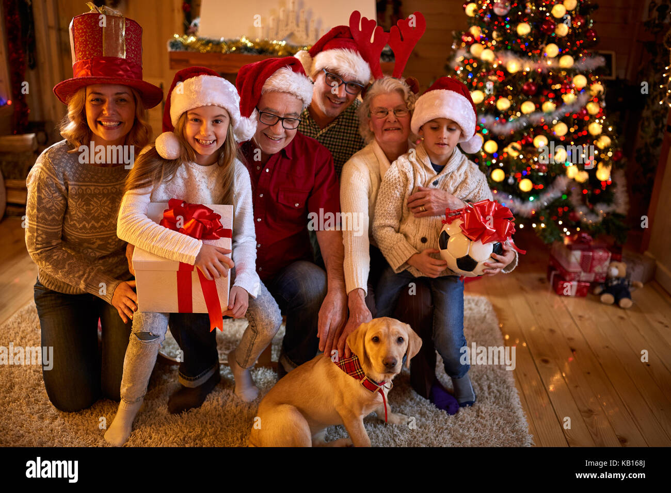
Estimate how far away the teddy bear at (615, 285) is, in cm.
289.1
